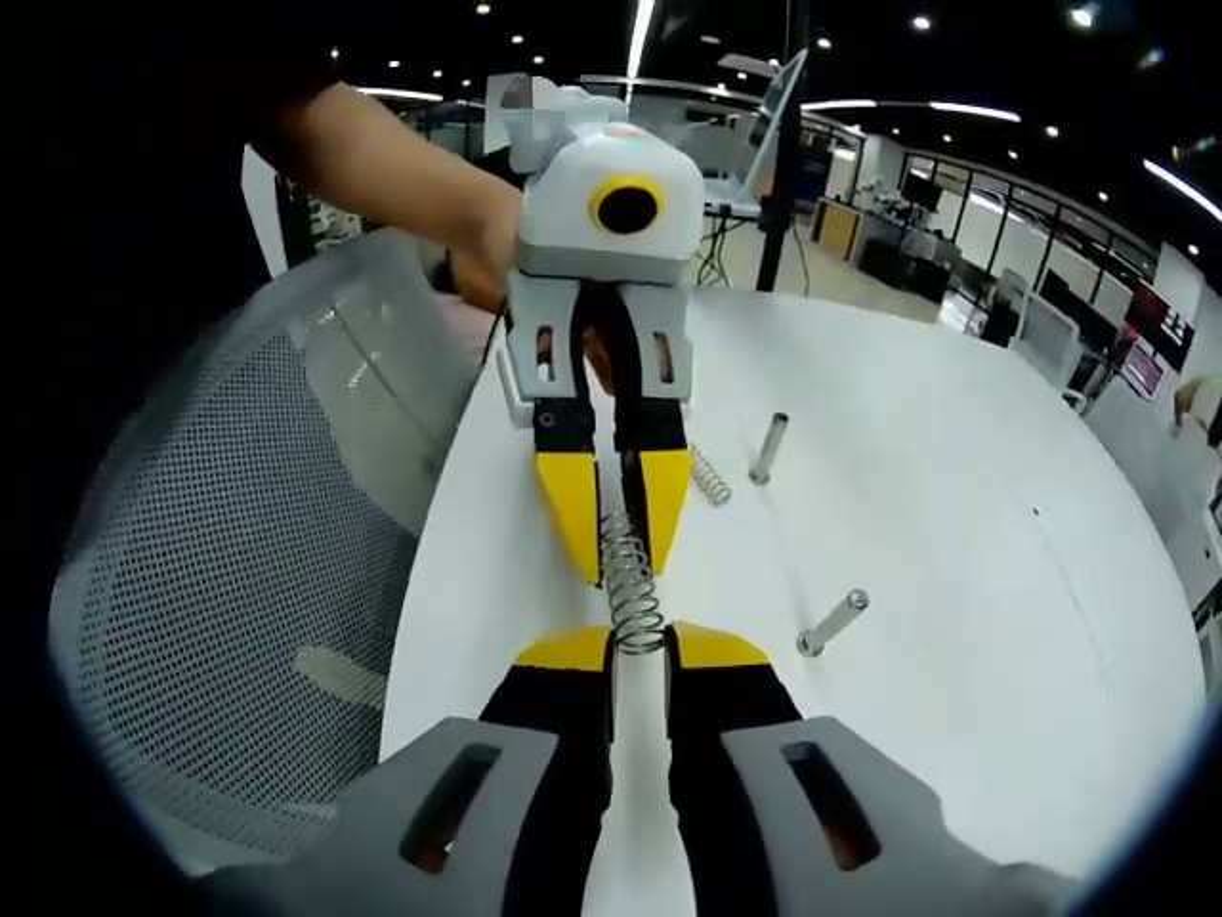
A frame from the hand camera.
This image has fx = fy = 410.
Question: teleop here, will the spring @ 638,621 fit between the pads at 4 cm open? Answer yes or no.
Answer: yes

